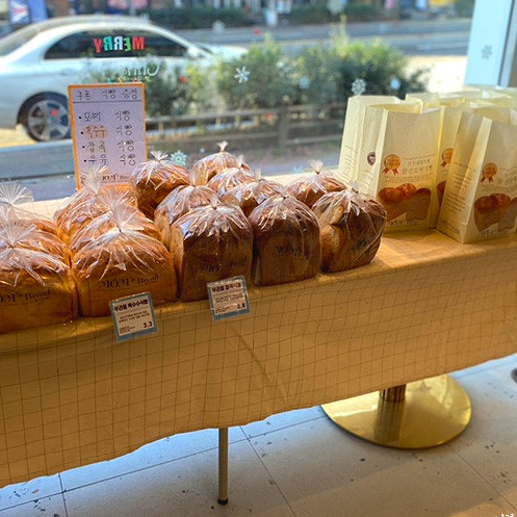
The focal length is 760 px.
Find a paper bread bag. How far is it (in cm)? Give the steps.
Pixel: (487, 174)
Endpoints: (466, 242), (505, 108)
Apparent size = √((505 - 466)² + (242 - 108)²) = 140 px
Real size ≈ 30.0 cm
Depth = focal length × real size / apparent size = 760 × 30.0 / 140 = 162.9 cm
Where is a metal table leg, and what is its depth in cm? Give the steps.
Pixel: (406, 414)
Endpoints: (332, 419), (470, 409)
Apparent size = √((470 - 332)² + (419 - 409)²) = 138 px
Real size ≈ 37.4 cm
Depth = focal length × real size / apparent size = 760 × 37.4 / 138 = 206.0 cm
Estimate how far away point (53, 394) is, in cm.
137.0
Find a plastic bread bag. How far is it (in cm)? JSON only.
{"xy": [18, 291], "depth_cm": 128.5}
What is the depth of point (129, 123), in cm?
173.9
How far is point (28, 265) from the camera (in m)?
1.302
